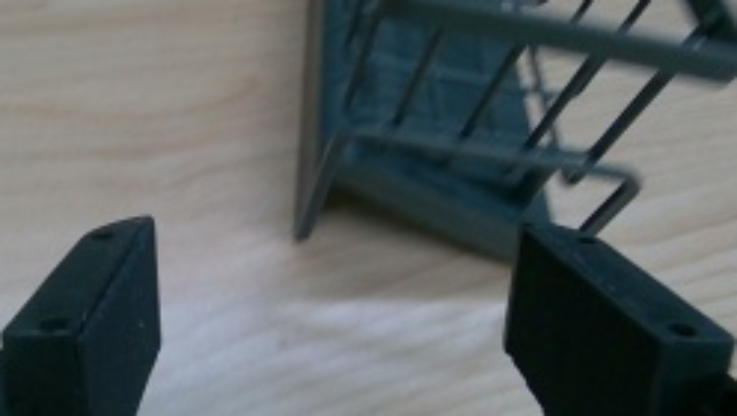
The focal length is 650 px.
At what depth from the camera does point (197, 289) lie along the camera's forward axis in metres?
0.203

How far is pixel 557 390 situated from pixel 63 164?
0.185 metres

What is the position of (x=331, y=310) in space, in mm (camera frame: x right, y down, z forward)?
(-13, 34, 214)

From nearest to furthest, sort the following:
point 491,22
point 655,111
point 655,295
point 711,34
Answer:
1. point 655,295
2. point 491,22
3. point 711,34
4. point 655,111

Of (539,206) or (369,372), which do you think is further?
(539,206)

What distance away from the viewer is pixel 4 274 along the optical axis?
0.606ft

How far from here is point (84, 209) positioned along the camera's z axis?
206mm

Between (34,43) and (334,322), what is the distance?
6.45 inches

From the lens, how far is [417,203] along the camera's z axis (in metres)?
0.219

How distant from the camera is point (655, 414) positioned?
74 mm

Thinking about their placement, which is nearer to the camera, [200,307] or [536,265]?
[536,265]

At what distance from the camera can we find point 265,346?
0.653 feet

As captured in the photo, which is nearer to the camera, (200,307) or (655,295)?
(655,295)

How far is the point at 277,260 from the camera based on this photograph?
21.8 centimetres

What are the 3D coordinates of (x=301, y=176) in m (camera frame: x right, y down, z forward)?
(-0.025, -0.011, 0.237)

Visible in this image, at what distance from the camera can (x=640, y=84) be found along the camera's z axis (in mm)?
336

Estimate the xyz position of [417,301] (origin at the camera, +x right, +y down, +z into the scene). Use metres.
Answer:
(0.016, 0.032, 0.226)

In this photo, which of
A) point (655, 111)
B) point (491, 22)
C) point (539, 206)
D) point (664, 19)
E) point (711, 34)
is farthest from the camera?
point (664, 19)

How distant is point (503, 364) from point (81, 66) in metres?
0.193

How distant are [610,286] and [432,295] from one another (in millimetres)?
147

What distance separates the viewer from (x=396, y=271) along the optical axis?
0.230 meters

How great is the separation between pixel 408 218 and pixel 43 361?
0.621ft

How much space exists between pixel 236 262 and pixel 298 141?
6.2 cm
